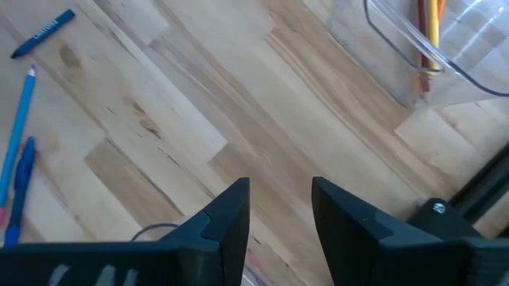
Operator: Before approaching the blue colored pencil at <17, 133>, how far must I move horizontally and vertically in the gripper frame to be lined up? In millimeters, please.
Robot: Left by 286 mm / down by 35 mm
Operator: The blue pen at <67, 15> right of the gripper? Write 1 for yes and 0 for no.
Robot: 0
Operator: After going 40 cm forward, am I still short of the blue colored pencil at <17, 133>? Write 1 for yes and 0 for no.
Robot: 0
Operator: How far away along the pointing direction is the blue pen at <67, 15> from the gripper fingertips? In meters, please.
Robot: 0.235 m
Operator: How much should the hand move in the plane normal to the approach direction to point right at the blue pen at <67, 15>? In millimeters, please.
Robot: Left by 234 mm / up by 92 mm
